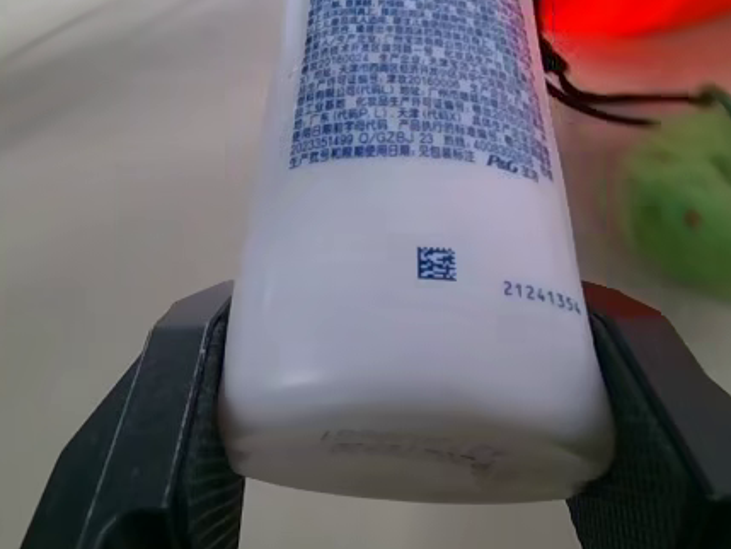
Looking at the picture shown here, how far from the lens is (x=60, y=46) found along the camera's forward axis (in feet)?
0.918

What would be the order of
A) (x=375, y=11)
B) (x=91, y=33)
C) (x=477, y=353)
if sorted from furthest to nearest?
(x=91, y=33) → (x=375, y=11) → (x=477, y=353)

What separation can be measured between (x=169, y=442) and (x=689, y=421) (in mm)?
48

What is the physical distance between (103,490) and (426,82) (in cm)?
6.0

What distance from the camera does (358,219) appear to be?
75 millimetres

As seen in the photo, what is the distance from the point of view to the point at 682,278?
16.0 cm

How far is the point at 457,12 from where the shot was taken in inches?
3.71

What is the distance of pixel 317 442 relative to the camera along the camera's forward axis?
70 millimetres

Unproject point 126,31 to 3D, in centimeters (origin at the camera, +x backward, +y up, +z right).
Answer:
(-27.8, 10.3, -10.1)

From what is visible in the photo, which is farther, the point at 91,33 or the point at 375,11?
the point at 91,33

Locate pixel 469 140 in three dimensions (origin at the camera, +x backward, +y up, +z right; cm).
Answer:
(-8.2, 1.6, 1.2)

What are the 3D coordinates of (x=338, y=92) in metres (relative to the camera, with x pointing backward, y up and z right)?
(-0.086, 0.023, -0.004)

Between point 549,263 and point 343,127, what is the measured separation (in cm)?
2.9

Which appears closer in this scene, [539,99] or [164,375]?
[164,375]

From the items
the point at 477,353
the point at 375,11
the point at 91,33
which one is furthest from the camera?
the point at 91,33

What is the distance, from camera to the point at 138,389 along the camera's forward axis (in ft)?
0.225

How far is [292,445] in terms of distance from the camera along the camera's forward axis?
71 millimetres

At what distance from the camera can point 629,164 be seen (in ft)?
0.571

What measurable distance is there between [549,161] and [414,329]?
37mm

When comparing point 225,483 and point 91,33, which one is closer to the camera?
point 225,483

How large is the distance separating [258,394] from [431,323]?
0.062 ft

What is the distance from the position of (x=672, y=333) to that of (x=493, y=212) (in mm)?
24

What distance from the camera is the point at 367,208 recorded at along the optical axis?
7.5 cm
